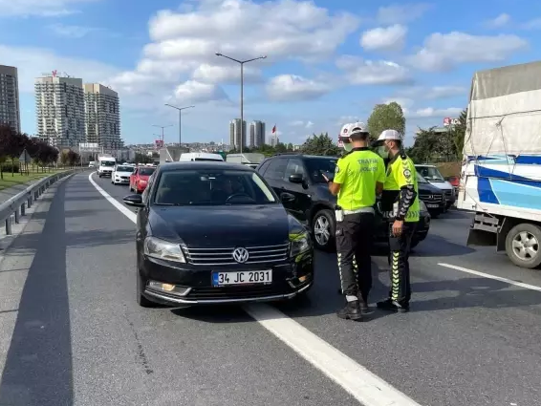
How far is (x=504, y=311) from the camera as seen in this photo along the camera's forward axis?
5350 mm

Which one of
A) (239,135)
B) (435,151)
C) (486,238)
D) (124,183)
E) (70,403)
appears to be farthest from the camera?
(435,151)

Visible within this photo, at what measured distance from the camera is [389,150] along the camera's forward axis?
5.25 m

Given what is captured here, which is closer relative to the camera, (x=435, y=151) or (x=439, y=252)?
(x=439, y=252)

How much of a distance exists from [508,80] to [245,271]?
584 cm

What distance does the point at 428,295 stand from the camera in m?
5.97

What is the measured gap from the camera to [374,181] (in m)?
5.07

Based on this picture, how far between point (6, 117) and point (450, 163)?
48812 mm

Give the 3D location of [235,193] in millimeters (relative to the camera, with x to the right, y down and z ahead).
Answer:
(-432, -118, 6212)

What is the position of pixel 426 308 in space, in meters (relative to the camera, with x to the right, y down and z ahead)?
(1.69, 1.14, 5.45)

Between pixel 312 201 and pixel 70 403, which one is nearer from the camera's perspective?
pixel 70 403

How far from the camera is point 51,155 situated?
7012 cm

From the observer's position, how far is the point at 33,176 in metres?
47.8

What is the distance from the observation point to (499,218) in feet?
26.7

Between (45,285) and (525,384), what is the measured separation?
537 cm

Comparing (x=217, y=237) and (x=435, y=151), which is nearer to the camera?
(x=217, y=237)

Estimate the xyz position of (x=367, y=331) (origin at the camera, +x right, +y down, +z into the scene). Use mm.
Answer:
(903, 1193, 4670)

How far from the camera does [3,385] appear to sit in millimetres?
3498

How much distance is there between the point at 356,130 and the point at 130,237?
6500 millimetres

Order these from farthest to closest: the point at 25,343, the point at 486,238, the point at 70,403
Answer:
the point at 486,238 > the point at 25,343 > the point at 70,403

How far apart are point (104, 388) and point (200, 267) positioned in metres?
1.42

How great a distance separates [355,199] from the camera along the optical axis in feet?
16.2

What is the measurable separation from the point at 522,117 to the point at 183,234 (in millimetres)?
5725
